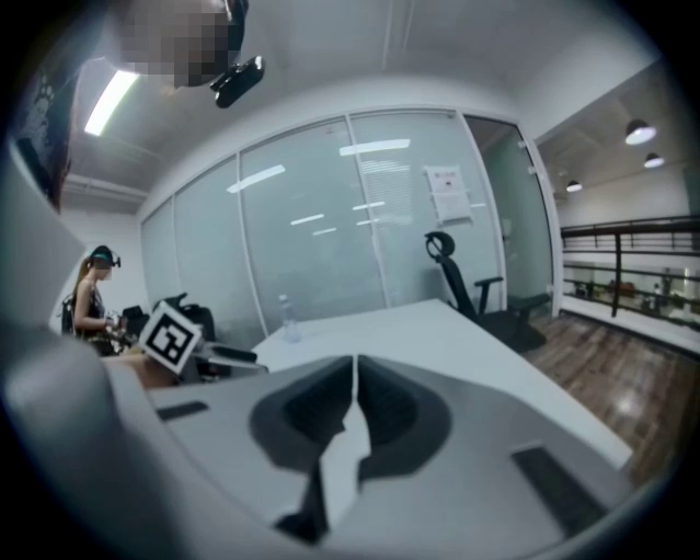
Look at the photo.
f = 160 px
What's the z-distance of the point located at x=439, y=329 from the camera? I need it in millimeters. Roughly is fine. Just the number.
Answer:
574
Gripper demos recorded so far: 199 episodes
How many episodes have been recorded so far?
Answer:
199 episodes
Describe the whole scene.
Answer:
A fisheye view from a gripper looks over a white table in an office with a frosted glass wall behind it. A person wearing a headset sits at the left, and part of another person is close to the camera at the top. On the right, a wooden floor leads to a dark railing with hanging lamps beyond it.
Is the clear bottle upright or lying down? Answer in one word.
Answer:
Upright
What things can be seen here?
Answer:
There is a white table, a clear bottle, office chairs, a square black-and-white marker, a glass wall with papers on it, a railing, lamps and people.
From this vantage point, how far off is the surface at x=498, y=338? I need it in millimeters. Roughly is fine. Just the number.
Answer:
756
